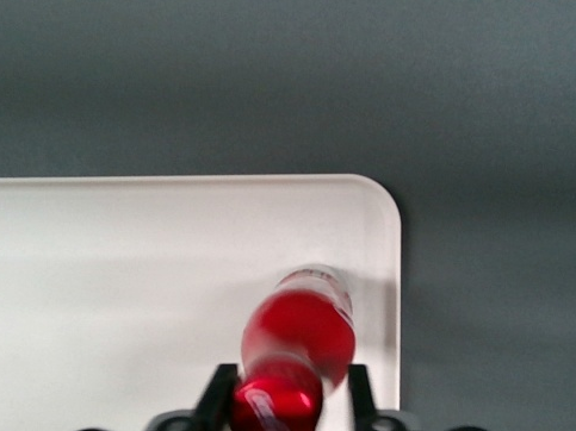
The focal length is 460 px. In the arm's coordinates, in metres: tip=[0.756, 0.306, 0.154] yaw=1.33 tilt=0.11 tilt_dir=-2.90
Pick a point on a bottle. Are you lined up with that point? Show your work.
Bottle: at (298, 333)
Going straight down, the gripper lands at: (286, 389)
Gap right in the image ≈ 0.001 m
Gap up in the image ≈ 0.013 m
Image right, in the arm's axes = (cos(yaw), sin(yaw)) = (cos(1.33), sin(1.33)) = (0.238, 0.971)
Image up, in the arm's axes = (-sin(yaw), cos(yaw)) = (-0.971, 0.238)
Move = gap right × image right + gap up × image up = 0.001 × (0.238, 0.971) + 0.013 × (-0.971, 0.238) = (-0.012, 0.004) m
Target = tip + move = (0.756, 0.306) + (-0.012, 0.004) = (0.744, 0.310) m
Length of the move = √((-0.012)² + 0.004²) = 0.013 m
Lined up (within 0.02 m)? 0.013 < 0.02, so yes
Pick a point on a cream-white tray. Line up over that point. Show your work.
Cream-white tray: at (107, 278)
Going straight down, the gripper lands at: (286, 389)
Gap right in the image ≈ -0.148 m
Gap up in the image ≈ 0.018 m
Image right, in the arm's axes = (cos(yaw), sin(yaw)) = (cos(1.33), sin(1.33)) = (0.238, 0.971)
Image up, in the arm's axes = (-sin(yaw), cos(yaw)) = (-0.971, 0.238)
Move = gap right × image right + gap up × image up = -0.148 × (0.238, 0.971) + 0.018 × (-0.971, 0.238) = (-0.053, -0.139) m
Target = tip + move = (0.756, 0.306) + (-0.053, -0.139) = (0.703, 0.167) m
Length of the move = √((-0.053)² + (-0.139)²) = 0.149 m
Lined up to begin with (within 0.02 m)? 0.149 ≥ 0.02, so no
